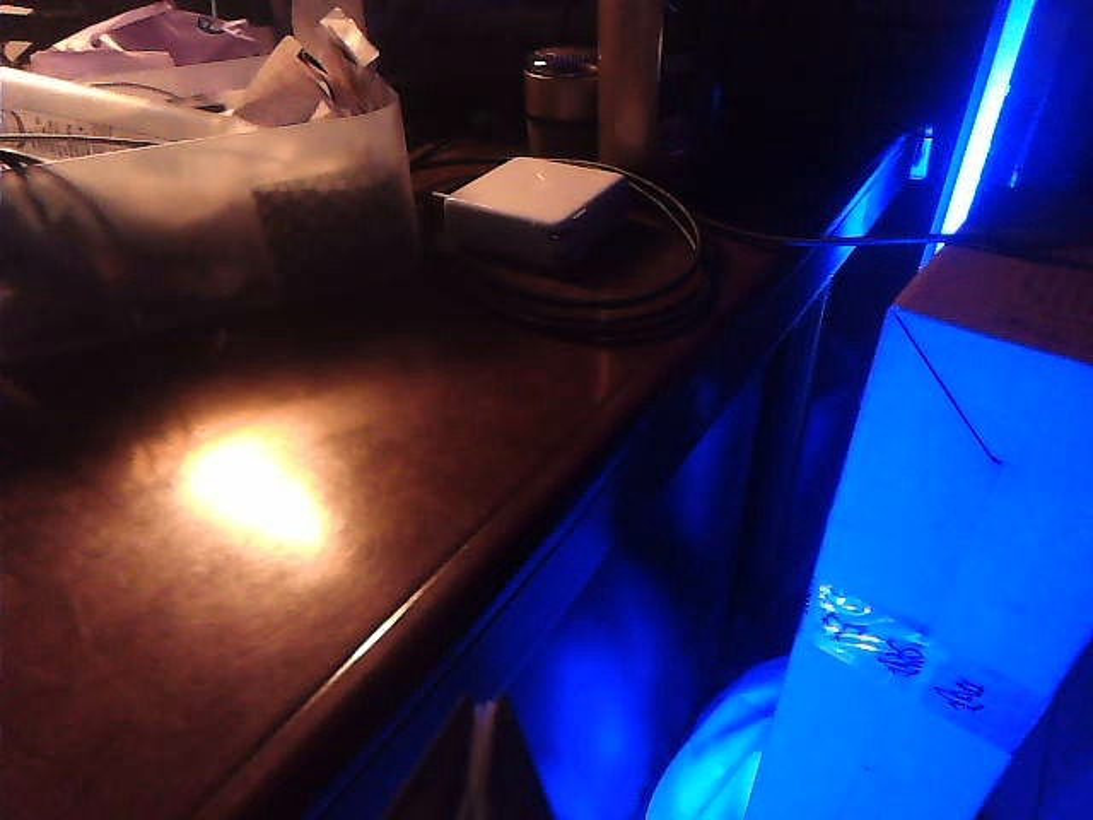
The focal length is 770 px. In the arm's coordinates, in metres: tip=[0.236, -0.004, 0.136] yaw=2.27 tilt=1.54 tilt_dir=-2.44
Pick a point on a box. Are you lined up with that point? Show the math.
Box: at (946, 624)
Spot straight below the gripper: below the image
Error right in the image ≈ 0.178 m
Error up in the image ≈ 0.188 m
Image right, in the arm's axes = (cos(yaw), sin(yaw)) = (cos(2.27), sin(2.27)) = (-0.644, 0.765)
Image up, in the arm's axes = (-sin(yaw), cos(yaw)) = (-0.765, -0.644)
Move = error right · image right + error up · image up = 0.178 · (-0.644, 0.765) + 0.188 · (-0.765, -0.644) = (-0.258, 0.015) m
Goal = tip + move = (0.236, -0.004) + (-0.258, 0.015) = (-0.022, 0.011) m
Distance to move = √((-0.258)² + 0.015²) = 0.258 m
Lined up (within 0.02 m)? 0.258 ≥ 0.02, so no
